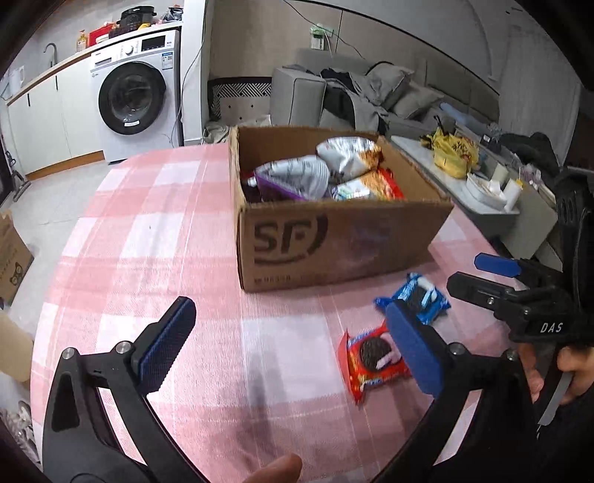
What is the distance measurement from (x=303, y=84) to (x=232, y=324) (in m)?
1.487

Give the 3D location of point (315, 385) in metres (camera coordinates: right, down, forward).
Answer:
(0.024, 0.147, 0.188)

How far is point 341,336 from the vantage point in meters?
0.230

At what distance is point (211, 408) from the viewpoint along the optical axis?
0.158 m

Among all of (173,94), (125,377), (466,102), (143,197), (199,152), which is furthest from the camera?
(466,102)

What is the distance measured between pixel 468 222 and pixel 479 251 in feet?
0.355

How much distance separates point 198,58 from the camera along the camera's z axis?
117.2 cm

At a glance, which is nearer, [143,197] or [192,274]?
[192,274]

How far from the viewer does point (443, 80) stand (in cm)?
191.9

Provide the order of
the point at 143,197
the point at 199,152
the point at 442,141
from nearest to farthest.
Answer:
the point at 143,197 < the point at 199,152 < the point at 442,141

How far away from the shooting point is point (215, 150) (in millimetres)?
512

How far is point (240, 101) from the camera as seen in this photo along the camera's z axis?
6.526 feet

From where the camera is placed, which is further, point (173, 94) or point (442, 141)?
point (173, 94)

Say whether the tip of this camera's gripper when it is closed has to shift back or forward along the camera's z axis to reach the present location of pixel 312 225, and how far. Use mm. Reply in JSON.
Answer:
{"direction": "forward", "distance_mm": 65}

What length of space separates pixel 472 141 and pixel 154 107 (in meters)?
2.197

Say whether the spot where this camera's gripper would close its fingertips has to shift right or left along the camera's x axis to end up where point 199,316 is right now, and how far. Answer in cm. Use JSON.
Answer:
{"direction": "left", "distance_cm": 10.0}

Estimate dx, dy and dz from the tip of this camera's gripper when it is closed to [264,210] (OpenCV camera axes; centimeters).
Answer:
(-2.0, -5.3, 4.3)

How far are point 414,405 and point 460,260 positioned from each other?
0.283 metres

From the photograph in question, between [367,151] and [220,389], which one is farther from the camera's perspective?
[367,151]

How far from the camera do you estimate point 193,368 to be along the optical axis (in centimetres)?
18.4

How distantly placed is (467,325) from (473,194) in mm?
866

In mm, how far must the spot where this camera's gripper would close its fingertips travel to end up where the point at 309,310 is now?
133

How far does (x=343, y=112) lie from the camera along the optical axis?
1.423 metres

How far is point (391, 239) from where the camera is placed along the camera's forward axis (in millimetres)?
242

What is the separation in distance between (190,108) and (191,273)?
5.490 ft

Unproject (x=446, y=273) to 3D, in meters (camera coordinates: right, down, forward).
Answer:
(0.256, 0.065, 0.312)

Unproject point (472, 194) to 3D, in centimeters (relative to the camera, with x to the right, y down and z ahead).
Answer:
(84.0, -18.4, 80.7)
